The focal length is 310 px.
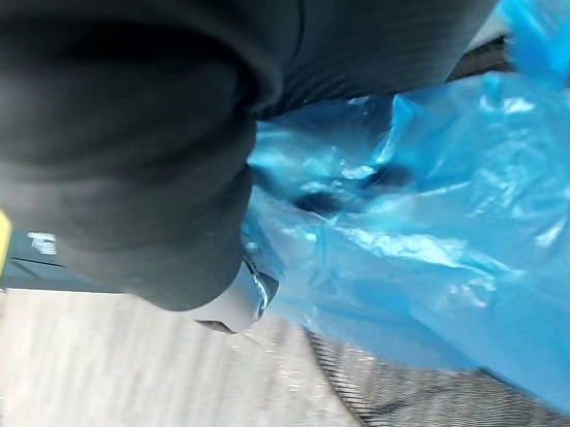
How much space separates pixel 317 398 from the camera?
1.687 feet

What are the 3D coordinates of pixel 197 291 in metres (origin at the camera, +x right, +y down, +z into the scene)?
(-0.026, 0.024, 0.093)

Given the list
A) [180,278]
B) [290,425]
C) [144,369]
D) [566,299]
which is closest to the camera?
[180,278]

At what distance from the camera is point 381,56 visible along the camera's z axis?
2.65 inches

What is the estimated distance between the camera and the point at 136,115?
0.04 meters

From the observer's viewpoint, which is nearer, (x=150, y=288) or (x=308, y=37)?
(x=308, y=37)

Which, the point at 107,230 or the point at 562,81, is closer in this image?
the point at 107,230

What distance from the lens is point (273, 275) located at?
136 millimetres

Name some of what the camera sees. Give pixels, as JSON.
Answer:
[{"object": "bag", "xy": [464, 232]}]

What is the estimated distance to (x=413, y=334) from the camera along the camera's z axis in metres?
0.15

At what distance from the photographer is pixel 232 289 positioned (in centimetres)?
10.7

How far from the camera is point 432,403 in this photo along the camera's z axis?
0.38 m

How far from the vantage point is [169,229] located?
6.2cm

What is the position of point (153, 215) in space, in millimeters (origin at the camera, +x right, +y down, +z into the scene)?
(-24, 0, 57)

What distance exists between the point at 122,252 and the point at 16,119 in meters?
0.03

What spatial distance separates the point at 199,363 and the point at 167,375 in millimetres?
198

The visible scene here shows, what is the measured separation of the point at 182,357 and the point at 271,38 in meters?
1.00

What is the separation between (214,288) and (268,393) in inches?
24.02
